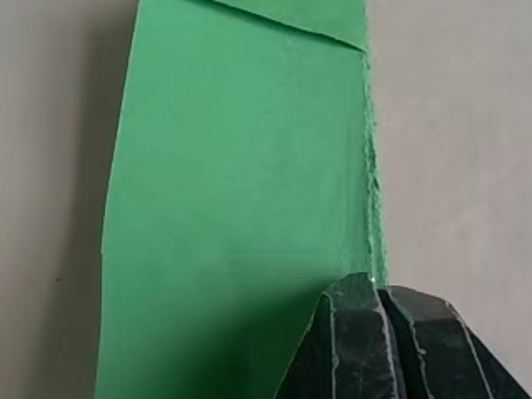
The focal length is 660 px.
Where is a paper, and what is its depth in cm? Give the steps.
Position in the image: (244, 202)
Opposite edges: (113, 164), (376, 181)
Span in pixels = √((376 - 113)² + (181 - 164)²) = 264 px
Actual span ≈ 4.4 cm
Depth = focal length · actual span / span in pixels = 660 · 4.4 / 264 = 11.0 cm
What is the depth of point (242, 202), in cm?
10.9
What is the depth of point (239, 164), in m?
0.111
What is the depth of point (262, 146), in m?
0.114
